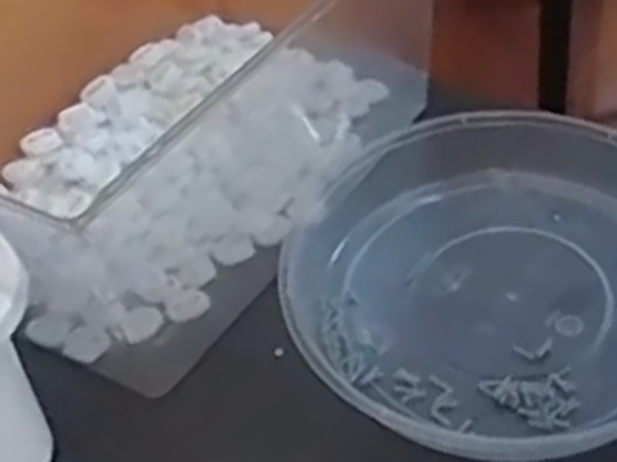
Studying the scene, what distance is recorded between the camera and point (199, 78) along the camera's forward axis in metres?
0.668

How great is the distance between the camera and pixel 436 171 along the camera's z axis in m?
0.609

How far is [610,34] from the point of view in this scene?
169.3cm

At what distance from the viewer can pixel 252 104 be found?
64.5cm

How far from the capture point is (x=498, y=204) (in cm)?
59.1

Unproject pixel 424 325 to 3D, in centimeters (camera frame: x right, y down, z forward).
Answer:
(6.3, 5.1, 53.3)

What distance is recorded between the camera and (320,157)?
0.618 m

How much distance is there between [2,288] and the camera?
420 millimetres

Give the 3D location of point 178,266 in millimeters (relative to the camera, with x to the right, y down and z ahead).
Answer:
(-68, 20, 575)

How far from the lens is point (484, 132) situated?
594 millimetres

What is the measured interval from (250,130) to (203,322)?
0.448ft

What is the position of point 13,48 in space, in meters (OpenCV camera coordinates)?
(-0.161, -0.103, 0.615)

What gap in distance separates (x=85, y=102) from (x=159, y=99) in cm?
4.3

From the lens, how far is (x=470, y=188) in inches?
23.58
